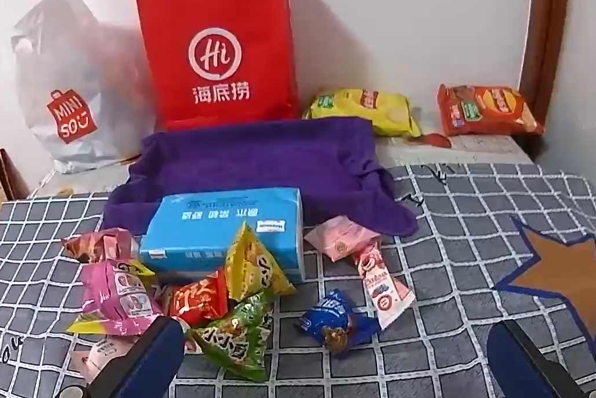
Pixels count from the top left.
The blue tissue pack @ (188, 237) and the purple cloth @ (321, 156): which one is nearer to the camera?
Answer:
blue tissue pack
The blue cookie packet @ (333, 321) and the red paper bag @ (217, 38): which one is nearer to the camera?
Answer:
blue cookie packet
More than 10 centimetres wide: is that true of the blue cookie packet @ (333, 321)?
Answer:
No
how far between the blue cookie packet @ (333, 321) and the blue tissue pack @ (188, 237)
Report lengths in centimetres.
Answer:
15.3
